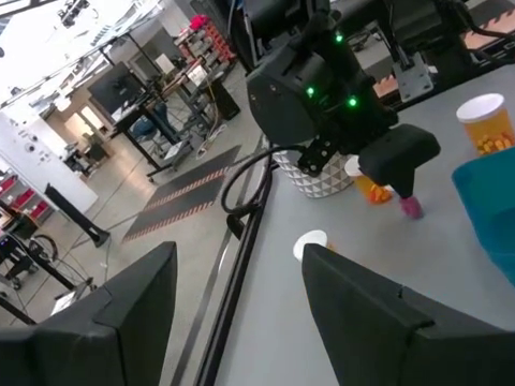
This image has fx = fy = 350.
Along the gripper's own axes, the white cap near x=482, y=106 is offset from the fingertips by 11.6 inches to the right, 0.7 inches up and 12.0 inches forward.
